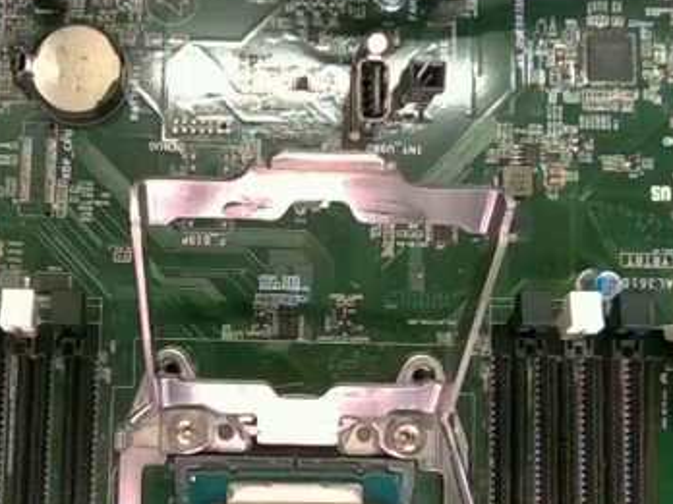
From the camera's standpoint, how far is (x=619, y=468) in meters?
0.171

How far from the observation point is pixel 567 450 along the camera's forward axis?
0.561 ft

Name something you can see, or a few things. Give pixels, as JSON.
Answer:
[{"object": "cpu cover", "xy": [316, 194]}]

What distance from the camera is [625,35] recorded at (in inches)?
7.34

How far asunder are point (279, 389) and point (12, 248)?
0.067m

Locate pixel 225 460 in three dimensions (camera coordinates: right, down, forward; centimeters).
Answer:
(-2.4, 4.5, 16.2)

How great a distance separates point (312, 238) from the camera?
173mm

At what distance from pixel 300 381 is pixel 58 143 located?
7.6cm

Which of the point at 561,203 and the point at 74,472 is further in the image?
the point at 561,203

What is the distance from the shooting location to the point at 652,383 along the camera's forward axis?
172 millimetres

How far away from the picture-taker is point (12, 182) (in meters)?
0.166

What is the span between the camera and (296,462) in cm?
16.4

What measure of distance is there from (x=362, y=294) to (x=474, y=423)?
0.037 m

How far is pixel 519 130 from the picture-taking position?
181 mm

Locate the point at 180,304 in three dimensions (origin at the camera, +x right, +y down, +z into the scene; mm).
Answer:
(-35, 12, 168)
